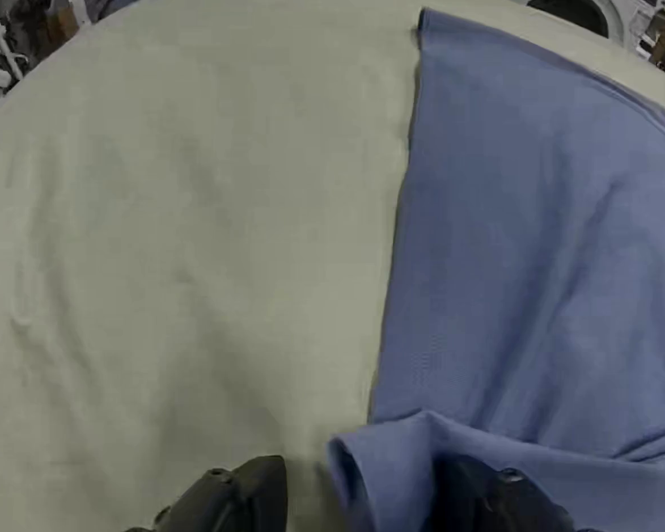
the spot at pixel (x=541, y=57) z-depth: 23.2 centimeters.
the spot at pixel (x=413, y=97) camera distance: 18.9 centimeters.
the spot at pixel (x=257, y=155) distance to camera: 16.1 centimeters.
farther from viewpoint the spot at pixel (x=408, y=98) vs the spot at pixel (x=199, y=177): The spot at pixel (x=408, y=98).
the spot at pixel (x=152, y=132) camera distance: 18.0 centimeters.
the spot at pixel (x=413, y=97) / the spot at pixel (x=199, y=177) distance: 13.7 centimeters.
